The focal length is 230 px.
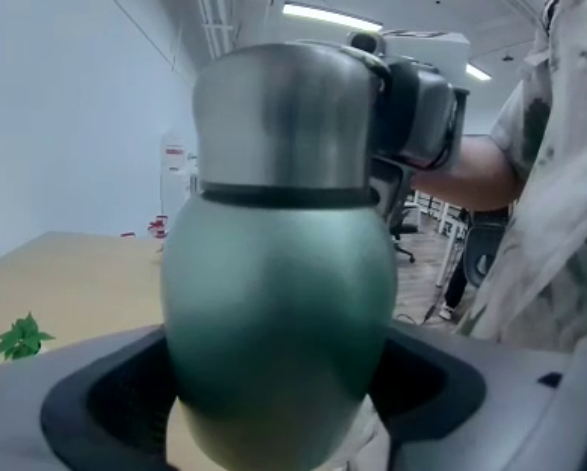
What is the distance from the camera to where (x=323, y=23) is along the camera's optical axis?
3580 mm

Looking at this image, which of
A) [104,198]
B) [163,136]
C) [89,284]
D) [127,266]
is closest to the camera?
[89,284]

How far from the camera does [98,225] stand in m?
1.29

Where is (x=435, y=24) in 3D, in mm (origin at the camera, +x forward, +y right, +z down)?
(2948, 2864, -3896)

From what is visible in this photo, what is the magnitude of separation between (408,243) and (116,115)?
4555mm

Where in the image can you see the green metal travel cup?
[273, 289]

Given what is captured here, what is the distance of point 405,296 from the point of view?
2354mm

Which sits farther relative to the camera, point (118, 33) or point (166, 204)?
point (166, 204)

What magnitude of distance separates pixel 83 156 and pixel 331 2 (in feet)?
15.24

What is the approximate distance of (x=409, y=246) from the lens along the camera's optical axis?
3.86 metres

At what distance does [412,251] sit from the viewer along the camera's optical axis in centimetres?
368.8

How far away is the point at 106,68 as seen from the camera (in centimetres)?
106.0

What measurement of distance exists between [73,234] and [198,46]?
4712mm

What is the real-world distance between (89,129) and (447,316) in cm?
339.6

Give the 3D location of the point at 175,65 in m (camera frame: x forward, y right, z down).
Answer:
(2.453, -1.654, -2.411)

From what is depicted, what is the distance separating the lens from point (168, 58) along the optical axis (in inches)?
84.70

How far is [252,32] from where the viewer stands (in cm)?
417.3

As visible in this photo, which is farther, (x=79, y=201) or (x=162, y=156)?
(x=162, y=156)
